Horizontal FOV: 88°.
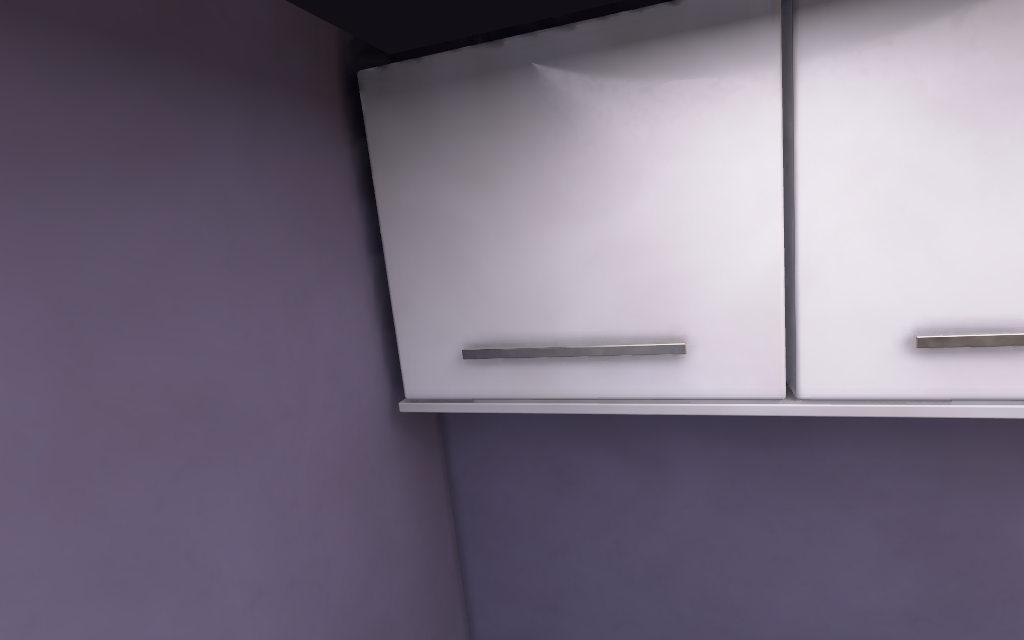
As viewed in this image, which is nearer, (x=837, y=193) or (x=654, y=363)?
(x=837, y=193)

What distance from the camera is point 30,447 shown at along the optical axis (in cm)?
72.3

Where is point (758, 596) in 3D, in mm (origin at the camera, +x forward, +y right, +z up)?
(1693, 791, -887)

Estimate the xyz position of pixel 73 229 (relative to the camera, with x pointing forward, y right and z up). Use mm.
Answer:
(787, -654, 135)

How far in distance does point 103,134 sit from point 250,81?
0.376m

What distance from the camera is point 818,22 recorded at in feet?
3.534

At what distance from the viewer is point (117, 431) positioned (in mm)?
834

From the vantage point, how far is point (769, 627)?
1703mm

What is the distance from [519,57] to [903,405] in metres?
1.177

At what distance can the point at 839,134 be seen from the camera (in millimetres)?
1106

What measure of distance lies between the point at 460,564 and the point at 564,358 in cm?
109.7

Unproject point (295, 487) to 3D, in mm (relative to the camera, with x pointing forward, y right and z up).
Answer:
(1203, -494, -382)

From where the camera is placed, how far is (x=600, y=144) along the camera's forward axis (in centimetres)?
125.1

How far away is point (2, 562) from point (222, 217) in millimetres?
636

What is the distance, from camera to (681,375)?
130.5 cm

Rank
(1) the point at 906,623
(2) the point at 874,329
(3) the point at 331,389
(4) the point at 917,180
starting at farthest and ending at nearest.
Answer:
(1) the point at 906,623 → (3) the point at 331,389 → (2) the point at 874,329 → (4) the point at 917,180

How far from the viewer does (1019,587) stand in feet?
4.806

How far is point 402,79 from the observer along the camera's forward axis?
136.3 centimetres

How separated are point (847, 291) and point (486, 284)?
0.844 meters

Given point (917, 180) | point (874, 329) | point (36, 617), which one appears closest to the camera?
point (36, 617)

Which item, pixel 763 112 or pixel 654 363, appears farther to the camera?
pixel 654 363

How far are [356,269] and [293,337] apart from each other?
12.40 inches

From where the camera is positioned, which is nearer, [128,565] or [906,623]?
[128,565]
